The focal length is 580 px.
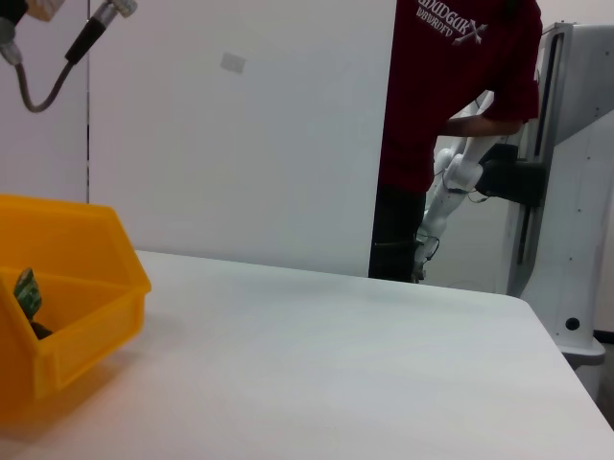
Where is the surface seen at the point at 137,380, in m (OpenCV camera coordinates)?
(-0.123, 0.112, 0.444)

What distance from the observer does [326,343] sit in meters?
0.540

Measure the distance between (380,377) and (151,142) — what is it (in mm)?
484

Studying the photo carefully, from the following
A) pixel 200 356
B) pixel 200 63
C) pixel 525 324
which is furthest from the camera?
pixel 200 63

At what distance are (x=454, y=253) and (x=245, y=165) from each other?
196.5cm

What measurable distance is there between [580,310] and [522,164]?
516 millimetres

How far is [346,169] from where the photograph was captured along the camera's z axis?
30.35 inches

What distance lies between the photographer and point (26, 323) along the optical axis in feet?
1.107

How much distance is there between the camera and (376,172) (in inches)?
30.17

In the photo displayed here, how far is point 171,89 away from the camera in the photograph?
2.564 ft

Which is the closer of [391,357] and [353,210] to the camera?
[391,357]

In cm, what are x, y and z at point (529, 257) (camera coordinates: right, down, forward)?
(74.9, 8.1, 193.2)

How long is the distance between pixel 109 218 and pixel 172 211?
1.183 feet

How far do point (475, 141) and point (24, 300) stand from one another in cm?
157.7

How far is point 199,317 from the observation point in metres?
0.583

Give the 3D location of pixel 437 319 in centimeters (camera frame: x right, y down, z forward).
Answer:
(14.7, 9.4, 62.8)

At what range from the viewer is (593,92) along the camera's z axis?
5.799ft

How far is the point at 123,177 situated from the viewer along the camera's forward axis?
81.6 cm

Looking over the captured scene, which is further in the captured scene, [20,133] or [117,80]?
[117,80]

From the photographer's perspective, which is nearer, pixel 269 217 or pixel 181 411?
pixel 181 411

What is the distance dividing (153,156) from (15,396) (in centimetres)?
49.9

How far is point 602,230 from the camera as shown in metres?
1.854

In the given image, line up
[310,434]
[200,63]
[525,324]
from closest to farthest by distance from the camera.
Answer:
[310,434]
[525,324]
[200,63]
